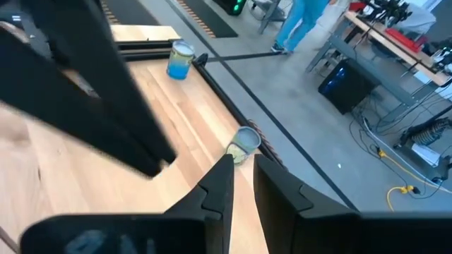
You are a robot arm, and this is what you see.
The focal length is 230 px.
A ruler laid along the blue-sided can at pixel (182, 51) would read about 112 mm.
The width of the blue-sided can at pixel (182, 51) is 64 mm.
